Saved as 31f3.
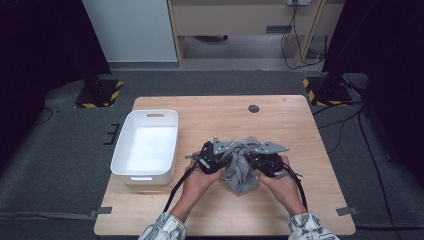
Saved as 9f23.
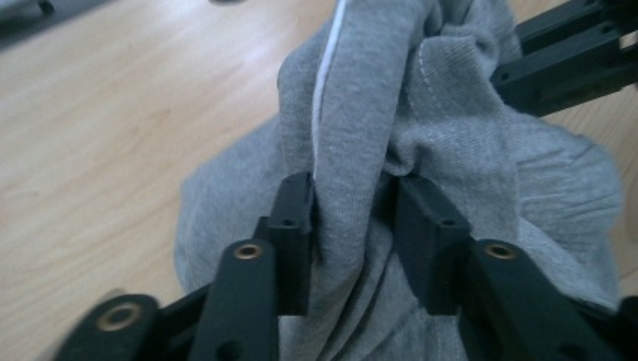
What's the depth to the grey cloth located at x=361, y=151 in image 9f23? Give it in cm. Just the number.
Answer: 8.8
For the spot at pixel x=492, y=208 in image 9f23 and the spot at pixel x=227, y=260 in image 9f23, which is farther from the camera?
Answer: spot at pixel x=492, y=208 in image 9f23
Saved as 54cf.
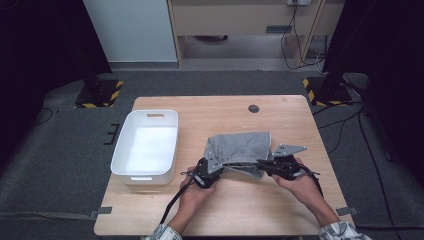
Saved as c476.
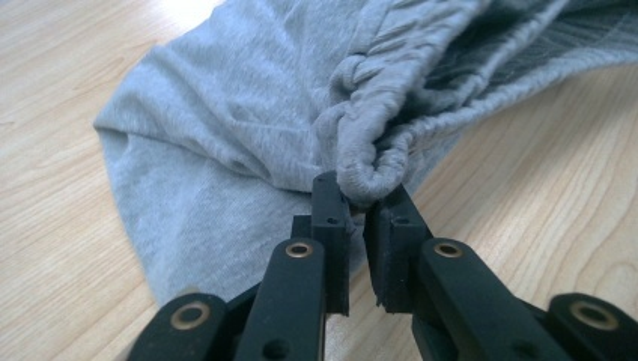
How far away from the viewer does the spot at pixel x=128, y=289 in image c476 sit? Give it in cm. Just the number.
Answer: 12.7
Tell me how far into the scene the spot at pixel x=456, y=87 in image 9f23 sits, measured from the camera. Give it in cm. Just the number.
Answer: 9.2
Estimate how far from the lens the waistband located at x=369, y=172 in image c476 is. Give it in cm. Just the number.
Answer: 8.8
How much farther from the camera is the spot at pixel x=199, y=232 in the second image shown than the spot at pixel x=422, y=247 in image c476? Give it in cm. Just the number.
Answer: 9.7
